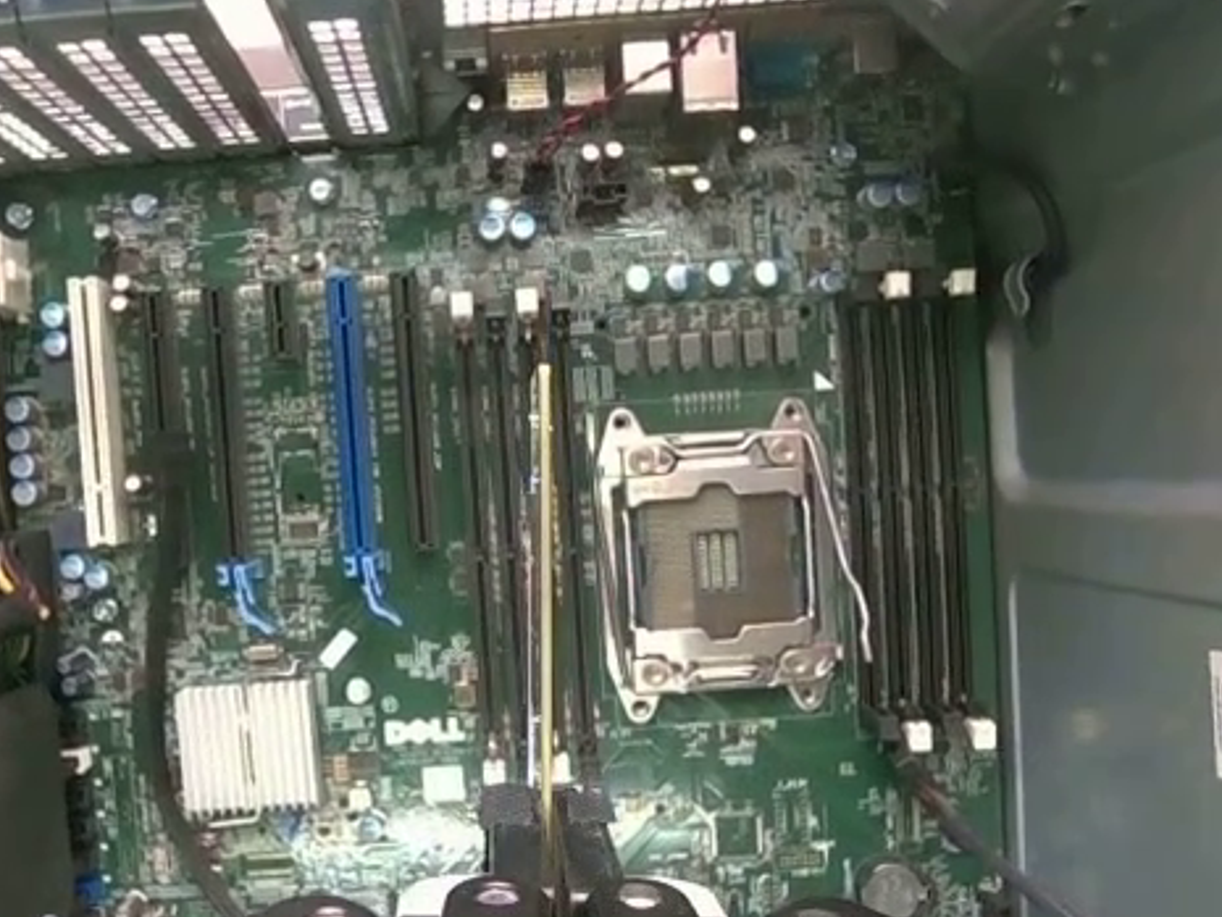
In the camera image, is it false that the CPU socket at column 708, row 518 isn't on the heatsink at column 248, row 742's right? yes
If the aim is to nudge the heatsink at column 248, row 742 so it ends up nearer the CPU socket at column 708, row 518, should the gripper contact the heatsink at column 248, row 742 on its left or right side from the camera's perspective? left
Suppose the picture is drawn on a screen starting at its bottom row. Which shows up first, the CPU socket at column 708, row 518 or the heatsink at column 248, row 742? the heatsink
